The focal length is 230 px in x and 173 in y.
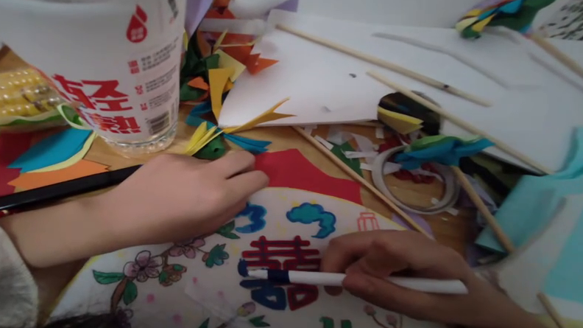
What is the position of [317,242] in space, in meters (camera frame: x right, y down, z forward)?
(0.019, 0.085, 0.210)

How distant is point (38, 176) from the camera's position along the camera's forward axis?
0.127 m

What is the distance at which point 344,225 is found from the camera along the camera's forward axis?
0.229m

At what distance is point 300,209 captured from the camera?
0.214 metres

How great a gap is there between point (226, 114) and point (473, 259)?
287mm

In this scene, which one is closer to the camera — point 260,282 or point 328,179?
point 260,282

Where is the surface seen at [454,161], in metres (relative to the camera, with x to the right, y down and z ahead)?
(0.130, -0.003, 0.260)

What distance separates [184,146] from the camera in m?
0.185

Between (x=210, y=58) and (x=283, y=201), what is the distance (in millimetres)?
168

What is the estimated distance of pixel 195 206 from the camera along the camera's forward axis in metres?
0.129

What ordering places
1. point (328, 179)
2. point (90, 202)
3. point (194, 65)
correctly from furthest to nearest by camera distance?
1. point (328, 179)
2. point (194, 65)
3. point (90, 202)

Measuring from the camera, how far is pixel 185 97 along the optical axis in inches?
7.01

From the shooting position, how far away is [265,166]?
0.714 feet

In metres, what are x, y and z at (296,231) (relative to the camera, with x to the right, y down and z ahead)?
(0.003, 0.074, 0.205)

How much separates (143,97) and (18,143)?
0.159 meters

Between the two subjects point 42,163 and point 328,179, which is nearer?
point 42,163

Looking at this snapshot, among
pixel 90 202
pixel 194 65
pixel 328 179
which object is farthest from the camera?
pixel 328 179

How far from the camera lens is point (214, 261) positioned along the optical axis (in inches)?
6.58

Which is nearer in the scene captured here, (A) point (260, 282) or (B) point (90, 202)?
(B) point (90, 202)

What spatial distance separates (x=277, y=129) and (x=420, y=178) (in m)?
0.158

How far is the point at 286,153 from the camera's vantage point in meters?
0.234

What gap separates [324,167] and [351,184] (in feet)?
0.107

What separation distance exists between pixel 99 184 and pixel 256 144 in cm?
13.5
